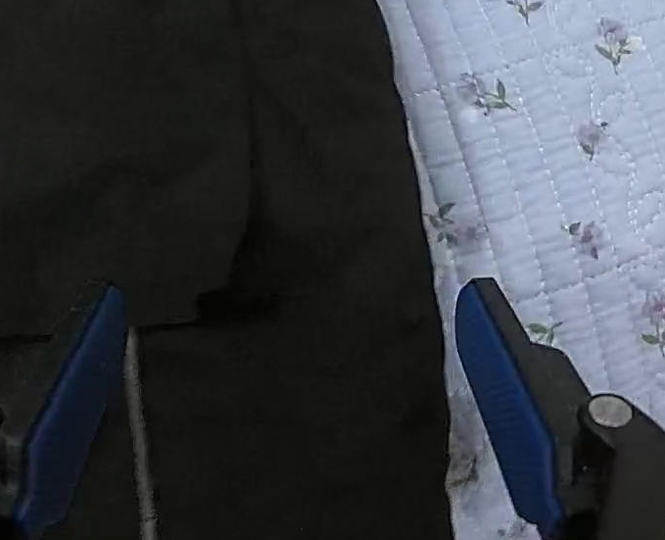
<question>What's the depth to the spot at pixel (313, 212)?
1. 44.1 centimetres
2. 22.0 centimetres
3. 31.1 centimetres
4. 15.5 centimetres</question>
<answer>4.</answer>
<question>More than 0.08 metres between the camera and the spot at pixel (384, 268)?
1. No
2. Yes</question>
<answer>2.</answer>
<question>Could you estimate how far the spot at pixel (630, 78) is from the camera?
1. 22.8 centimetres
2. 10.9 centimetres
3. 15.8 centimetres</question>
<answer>3.</answer>
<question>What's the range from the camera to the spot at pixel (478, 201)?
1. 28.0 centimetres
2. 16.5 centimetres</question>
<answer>2.</answer>
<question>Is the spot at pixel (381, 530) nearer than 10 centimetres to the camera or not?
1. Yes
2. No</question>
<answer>2.</answer>
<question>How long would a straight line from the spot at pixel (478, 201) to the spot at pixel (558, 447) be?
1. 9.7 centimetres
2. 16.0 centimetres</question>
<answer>1.</answer>
